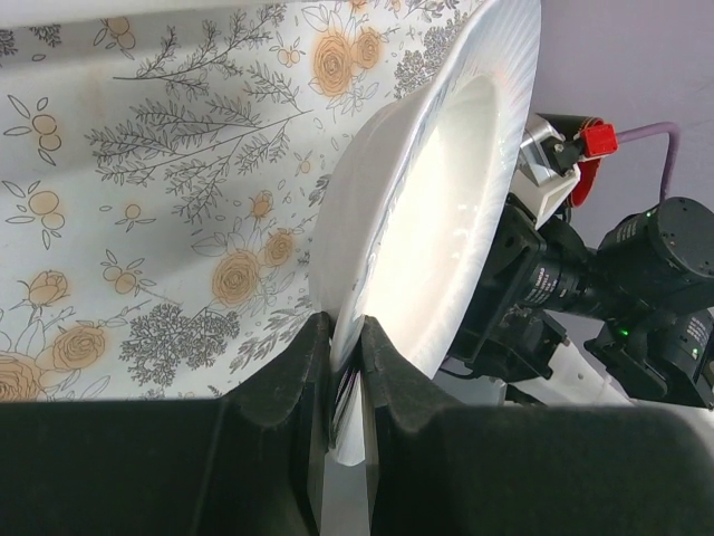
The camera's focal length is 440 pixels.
camera to point <517, 264> distance pls
A rough figure will do. Use a full sentence.

Point <517, 264> has a depth from the camera of 276 millimetres.

Compare point <479, 63> with point <378, 415>: which one is closer to the camera? Use a full sentence.

The nearer to the camera, of point <479, 63> and point <378, 415>, is point <378, 415>.

whether point <504, 238> is farther from the viewer than point <254, 389>

Yep

Give me the range from the camera to point <473, 335>. A rough figure will do. Use a full sentence.

Point <473, 335> lies at roughly 302 millimetres from the camera.

Estimate the camera's range to point <65, 345>. A rough figure will do. Use a full sentence.

Point <65, 345> has a depth from the camera of 236 millimetres.

Let me check the distance from point <65, 345> to point <254, 389>. A rough figure will do. Use a full sentence.

distance from point <65, 345> to point <254, 389> is roughly 205 millimetres

What's the length of the vector from point <473, 335> to point <378, 415>? A rough figure will do. Use a full sentence.

Between point <473, 335> and point <378, 415>, the distance is 248 millimetres.

